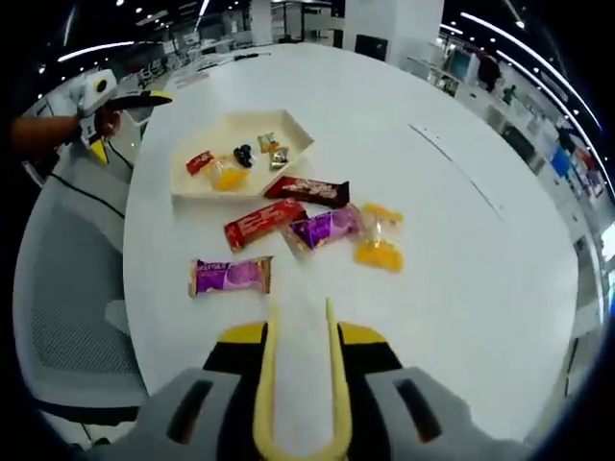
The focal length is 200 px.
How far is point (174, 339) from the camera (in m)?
0.154
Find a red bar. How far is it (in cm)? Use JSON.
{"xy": [263, 225], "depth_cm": 20.6}
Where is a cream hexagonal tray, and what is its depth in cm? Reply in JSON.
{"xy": [242, 154], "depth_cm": 26.0}
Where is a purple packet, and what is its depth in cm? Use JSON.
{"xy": [231, 276], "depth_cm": 17.3}
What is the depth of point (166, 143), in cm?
32.1
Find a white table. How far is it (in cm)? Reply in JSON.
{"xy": [461, 240], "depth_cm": 21.1}
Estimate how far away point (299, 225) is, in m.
0.206
